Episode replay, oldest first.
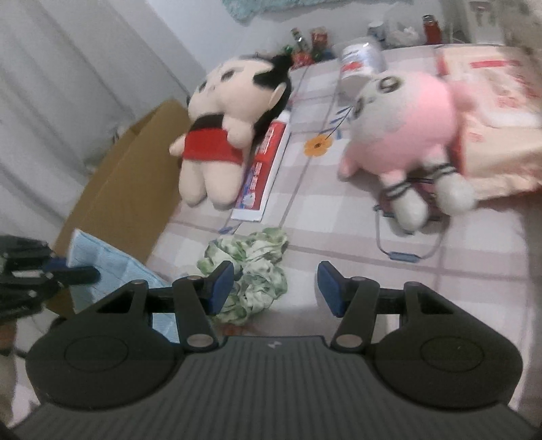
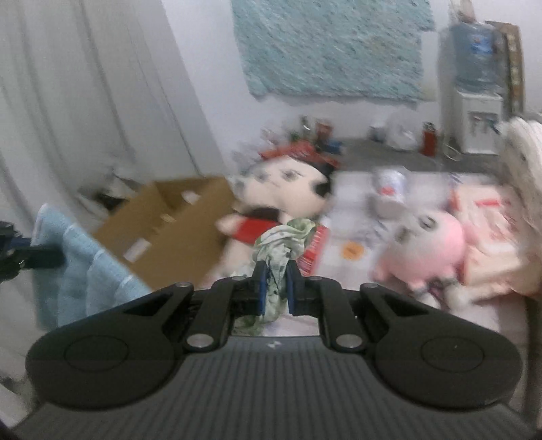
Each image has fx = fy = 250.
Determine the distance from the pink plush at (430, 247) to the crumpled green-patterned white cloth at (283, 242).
16.6 centimeters
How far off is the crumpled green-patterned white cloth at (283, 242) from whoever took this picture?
13.9 centimeters
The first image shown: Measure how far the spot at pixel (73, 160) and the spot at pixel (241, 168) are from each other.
158.4 centimeters
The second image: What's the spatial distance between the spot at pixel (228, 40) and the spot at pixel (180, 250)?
178.2 centimeters
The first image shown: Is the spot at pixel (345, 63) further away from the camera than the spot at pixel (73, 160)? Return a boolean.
false
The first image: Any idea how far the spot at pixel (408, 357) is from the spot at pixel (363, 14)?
156.6 centimeters
